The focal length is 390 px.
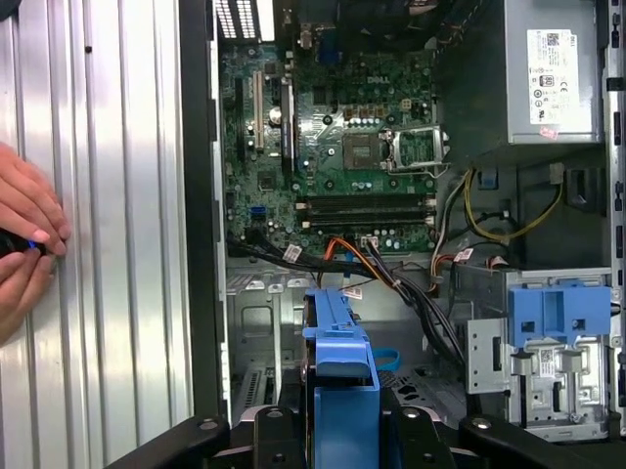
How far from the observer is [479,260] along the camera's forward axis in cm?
45.8

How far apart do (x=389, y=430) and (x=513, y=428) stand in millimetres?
34

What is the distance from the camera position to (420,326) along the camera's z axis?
0.478 m

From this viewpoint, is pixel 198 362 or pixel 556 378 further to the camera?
pixel 556 378

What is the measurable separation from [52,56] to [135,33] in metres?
0.099

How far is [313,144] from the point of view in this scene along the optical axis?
0.449 metres

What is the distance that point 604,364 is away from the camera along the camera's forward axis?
32.1cm

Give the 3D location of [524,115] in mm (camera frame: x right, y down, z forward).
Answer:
(176, -103, 316)

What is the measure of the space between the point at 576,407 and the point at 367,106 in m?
0.360

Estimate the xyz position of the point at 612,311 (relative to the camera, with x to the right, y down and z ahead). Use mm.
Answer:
(247, 58, 314)

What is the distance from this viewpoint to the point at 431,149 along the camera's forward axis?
17.96 inches

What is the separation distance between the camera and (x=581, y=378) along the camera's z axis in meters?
0.322

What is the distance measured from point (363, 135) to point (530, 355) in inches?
11.09

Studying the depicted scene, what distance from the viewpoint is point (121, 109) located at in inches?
17.83

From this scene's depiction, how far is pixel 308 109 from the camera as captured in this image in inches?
17.66

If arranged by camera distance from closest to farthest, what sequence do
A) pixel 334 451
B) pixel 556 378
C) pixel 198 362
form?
pixel 334 451
pixel 198 362
pixel 556 378

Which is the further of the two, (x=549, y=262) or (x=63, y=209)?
(x=63, y=209)

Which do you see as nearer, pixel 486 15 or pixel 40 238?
pixel 486 15

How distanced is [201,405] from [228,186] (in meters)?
0.241

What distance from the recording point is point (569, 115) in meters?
0.318

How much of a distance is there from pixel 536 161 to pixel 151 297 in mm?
457

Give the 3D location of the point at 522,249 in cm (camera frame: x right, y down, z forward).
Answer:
(24.8, 1.1, 45.2)

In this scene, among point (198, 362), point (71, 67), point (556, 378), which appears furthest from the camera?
point (71, 67)
